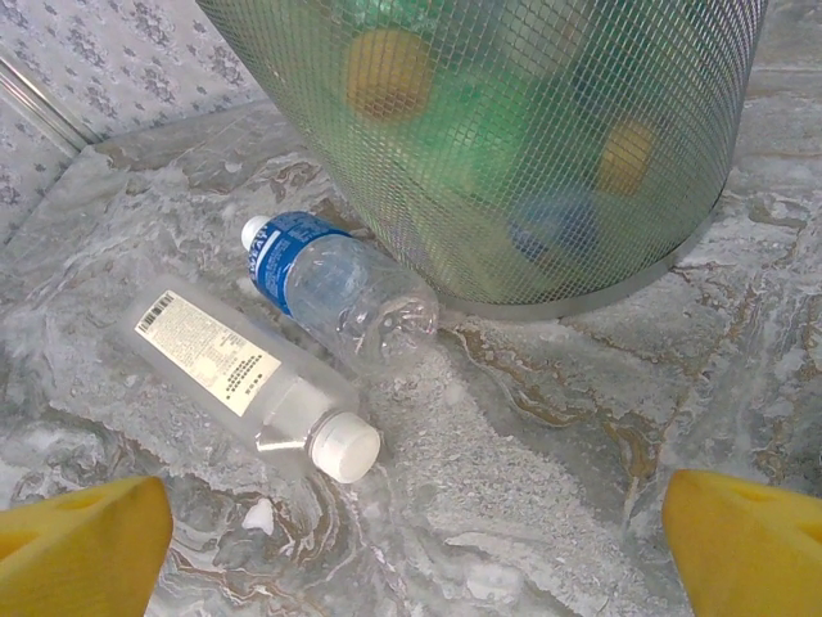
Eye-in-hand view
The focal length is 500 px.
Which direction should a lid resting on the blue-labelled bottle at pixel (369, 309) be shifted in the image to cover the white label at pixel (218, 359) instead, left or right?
Left.
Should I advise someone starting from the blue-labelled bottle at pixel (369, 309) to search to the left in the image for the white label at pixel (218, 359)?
Yes.
